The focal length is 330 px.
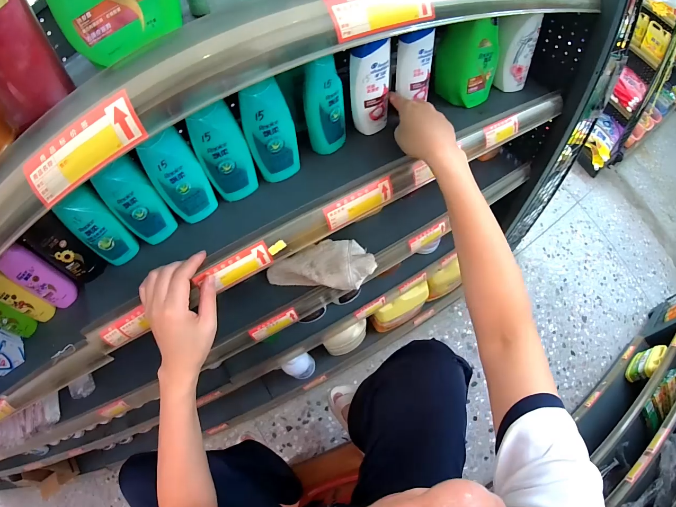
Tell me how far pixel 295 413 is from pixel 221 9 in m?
1.30

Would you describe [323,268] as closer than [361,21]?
No

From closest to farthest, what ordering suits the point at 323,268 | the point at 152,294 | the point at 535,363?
the point at 535,363, the point at 152,294, the point at 323,268

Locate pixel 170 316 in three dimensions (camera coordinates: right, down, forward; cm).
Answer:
(-16.5, 6.3, 28.8)

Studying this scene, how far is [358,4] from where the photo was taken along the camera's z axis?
0.18 metres

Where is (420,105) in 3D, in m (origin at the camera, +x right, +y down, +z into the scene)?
(0.104, -0.183, 0.367)

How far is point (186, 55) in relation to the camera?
0.16m

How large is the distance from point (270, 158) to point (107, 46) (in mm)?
234

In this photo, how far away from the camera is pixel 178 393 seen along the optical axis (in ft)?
1.01

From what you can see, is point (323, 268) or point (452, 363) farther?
point (323, 268)

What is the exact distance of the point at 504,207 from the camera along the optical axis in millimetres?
798

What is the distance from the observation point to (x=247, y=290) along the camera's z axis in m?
0.61

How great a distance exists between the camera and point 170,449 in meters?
0.30

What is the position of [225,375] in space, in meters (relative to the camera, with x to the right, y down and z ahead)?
(-0.301, 0.331, 0.799)

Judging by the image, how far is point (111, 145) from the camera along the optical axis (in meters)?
0.17

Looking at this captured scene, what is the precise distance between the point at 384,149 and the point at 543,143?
454mm

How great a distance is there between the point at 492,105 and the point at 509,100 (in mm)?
68

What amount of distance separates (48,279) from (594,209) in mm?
2352

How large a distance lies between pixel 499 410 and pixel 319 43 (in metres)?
0.36

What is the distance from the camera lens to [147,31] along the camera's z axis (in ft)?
0.60

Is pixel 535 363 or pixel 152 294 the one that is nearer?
pixel 535 363

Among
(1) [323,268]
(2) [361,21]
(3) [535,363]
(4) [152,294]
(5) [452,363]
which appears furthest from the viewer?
(1) [323,268]

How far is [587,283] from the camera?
4.408ft
